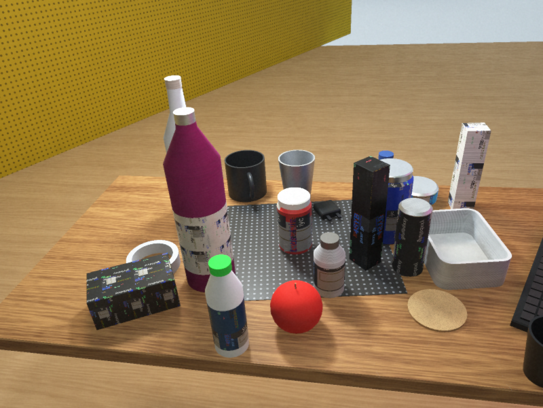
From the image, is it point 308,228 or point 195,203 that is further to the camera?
point 308,228

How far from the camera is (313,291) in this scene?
66.2 centimetres

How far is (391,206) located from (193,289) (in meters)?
0.38

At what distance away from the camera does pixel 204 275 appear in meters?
0.75

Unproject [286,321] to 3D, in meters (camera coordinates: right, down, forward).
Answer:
(0.022, 0.170, 0.645)

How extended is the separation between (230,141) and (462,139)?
2.10 m

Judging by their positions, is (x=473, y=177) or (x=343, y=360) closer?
(x=343, y=360)

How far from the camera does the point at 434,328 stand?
669 millimetres

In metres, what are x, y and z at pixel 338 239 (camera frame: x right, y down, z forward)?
(0.105, 0.056, 0.700)

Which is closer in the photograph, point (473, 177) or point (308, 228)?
point (308, 228)

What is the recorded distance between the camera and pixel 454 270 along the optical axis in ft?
2.36

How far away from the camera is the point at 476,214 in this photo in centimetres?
83.2

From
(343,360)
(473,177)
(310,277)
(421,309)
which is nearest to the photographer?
(343,360)

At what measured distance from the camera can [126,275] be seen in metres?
0.73

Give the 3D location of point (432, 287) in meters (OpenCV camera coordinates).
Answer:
(0.272, 0.141, 0.748)

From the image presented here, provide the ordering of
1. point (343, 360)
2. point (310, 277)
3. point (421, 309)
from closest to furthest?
point (343, 360)
point (421, 309)
point (310, 277)

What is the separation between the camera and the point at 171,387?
4.391 ft

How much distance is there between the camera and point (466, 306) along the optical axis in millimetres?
709

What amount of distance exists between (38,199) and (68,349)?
6.287ft

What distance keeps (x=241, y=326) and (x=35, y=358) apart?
1156 millimetres

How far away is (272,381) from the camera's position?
4.379ft

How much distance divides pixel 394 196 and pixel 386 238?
93mm

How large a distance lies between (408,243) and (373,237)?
0.06m
